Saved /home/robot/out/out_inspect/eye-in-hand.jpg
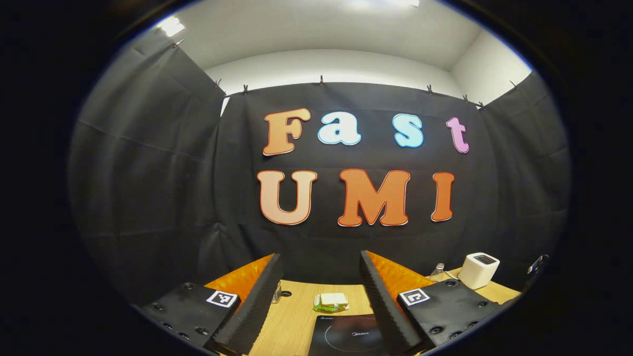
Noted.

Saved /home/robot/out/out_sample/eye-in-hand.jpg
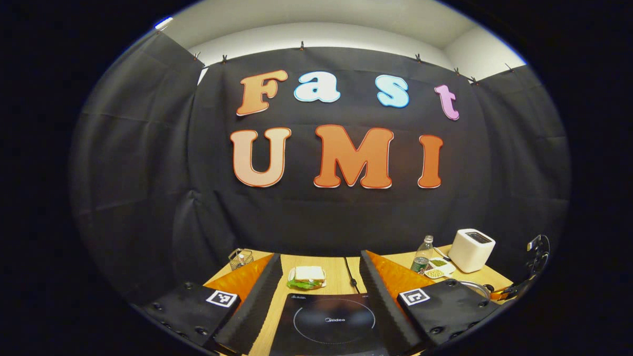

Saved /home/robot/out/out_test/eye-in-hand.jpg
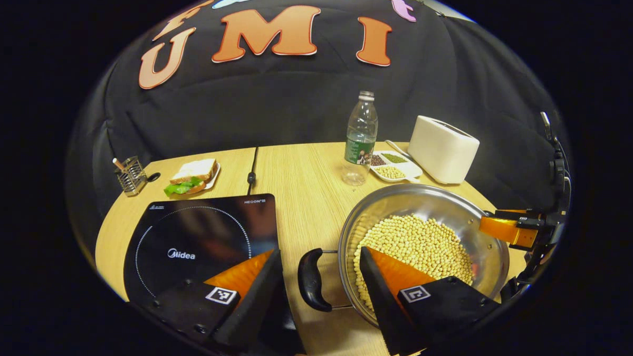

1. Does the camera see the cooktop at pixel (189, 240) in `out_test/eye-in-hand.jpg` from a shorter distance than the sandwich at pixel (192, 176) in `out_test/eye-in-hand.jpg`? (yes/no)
yes
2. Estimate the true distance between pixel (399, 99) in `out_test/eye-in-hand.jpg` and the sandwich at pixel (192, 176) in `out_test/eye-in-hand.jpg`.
Around 73.7 cm, point to point.
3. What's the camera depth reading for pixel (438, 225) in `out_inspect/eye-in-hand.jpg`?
The depth is 64.7 cm.
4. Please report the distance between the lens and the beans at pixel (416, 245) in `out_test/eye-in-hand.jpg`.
Approximately 20.6 cm.
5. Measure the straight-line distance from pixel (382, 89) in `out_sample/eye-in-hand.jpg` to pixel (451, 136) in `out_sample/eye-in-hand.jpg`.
I get 43.6 cm.
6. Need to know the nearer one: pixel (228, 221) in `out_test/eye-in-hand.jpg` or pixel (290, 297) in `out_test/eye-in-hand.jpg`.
Pixel (290, 297) in `out_test/eye-in-hand.jpg` is in front.
